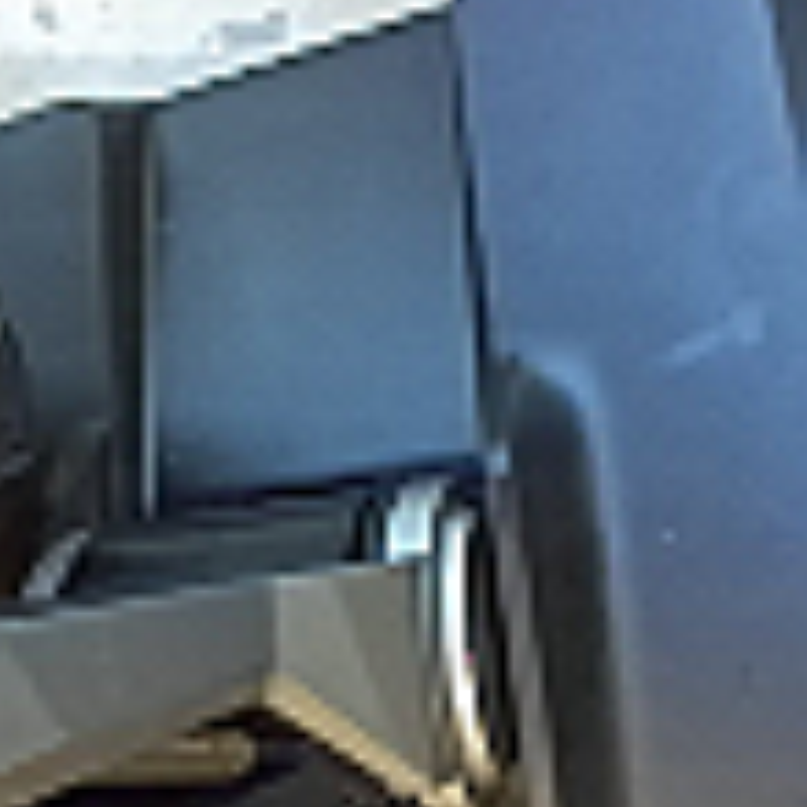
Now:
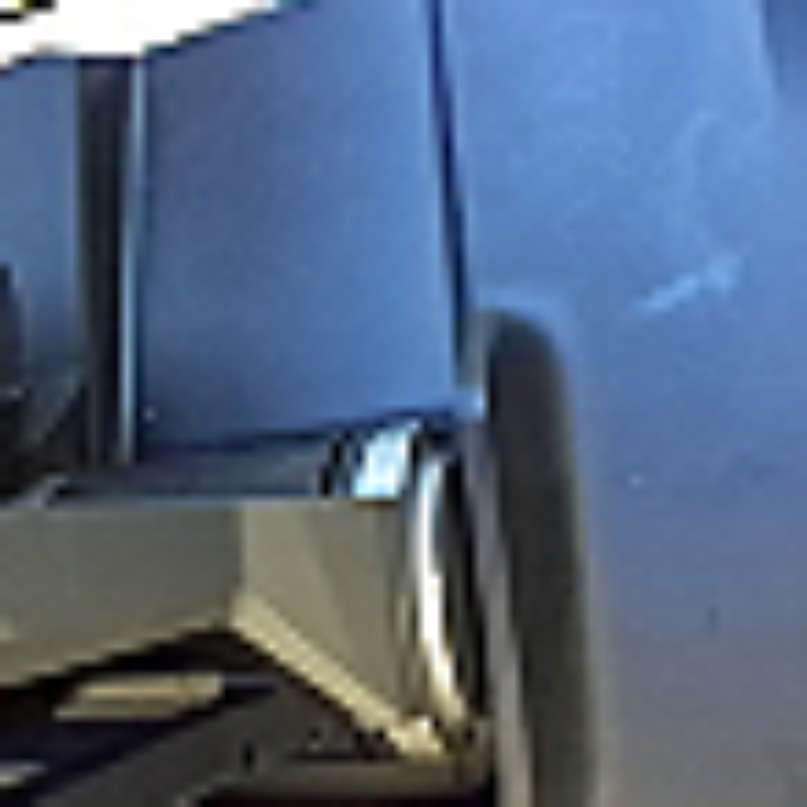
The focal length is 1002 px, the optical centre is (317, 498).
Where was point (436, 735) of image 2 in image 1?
[469, 800]
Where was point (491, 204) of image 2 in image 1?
[511, 262]
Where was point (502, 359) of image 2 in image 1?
[525, 420]
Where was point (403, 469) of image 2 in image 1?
[426, 535]
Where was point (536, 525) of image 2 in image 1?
[563, 585]
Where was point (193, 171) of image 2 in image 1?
[210, 226]
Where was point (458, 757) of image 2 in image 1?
out of view
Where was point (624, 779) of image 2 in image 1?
out of view
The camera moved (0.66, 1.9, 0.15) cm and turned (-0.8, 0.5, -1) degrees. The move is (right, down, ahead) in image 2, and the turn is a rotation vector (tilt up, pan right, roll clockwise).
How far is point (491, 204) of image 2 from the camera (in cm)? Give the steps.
Match in image 1: (511, 262)
Lens distortion: small
Corrected for the turn = (511, 262) rotated by (0.8, -0.5, 1) degrees = (507, 251)
Parallax in y = 251 - 204 = 47 px
Pixels from centre = 251 - 498 = -247 px
Depth = (focal length · move down - pixels from centre · move ahead) / parallax = (1002 · 1.9 - (-247) · 0.15) / 47 = (1903.8 - (-37.05)) / 47 = 1940.85 / 47 = 41.3 cm
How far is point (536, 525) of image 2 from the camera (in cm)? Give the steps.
Match in image 1: (563, 585)
Lens distortion: small
Corrected for the turn = (563, 585) rotated by (0.8, -0.5, 1) degrees = (552, 575)
Parallax in y = 575 - 525 = 50 px
Pixels from centre = 575 - 498 = 77 px
Depth = (focal length · move down - pixels from centre · move ahead) / parallax = (1002 · 1.9 - 77 · 0.15) / 50 = (1903.8 - 11.55) / 50 = 1892.25 / 50 = 37.8 cm
